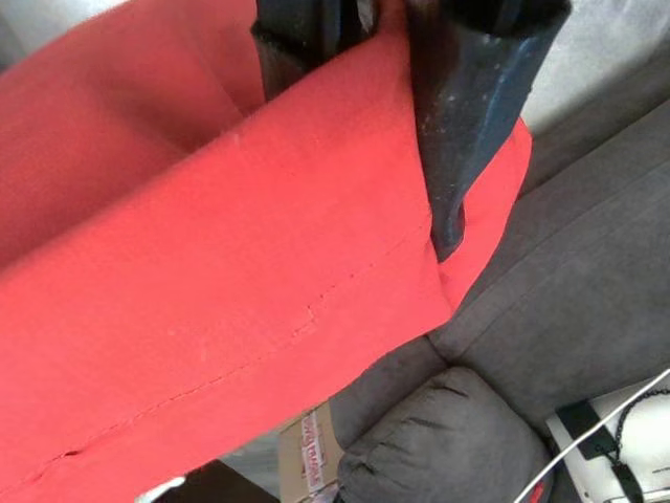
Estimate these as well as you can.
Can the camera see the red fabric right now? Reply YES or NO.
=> YES
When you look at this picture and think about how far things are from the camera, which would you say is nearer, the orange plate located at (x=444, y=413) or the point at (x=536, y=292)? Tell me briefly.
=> I can't see the orange plate here.
